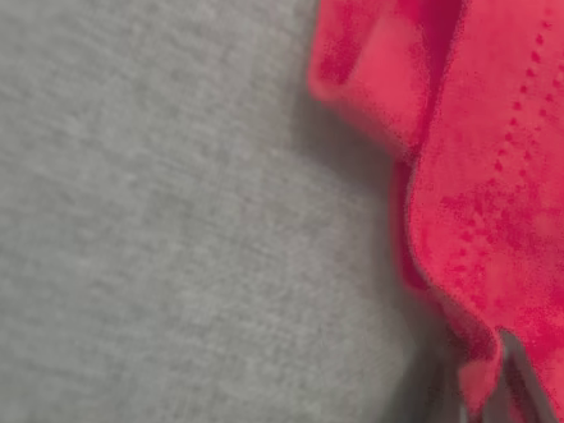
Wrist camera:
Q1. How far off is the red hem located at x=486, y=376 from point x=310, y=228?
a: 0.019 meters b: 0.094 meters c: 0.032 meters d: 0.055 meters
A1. c

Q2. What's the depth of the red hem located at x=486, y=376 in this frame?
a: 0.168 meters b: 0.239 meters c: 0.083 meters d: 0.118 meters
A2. c

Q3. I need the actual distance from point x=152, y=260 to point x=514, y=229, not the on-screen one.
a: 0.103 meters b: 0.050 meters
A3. b

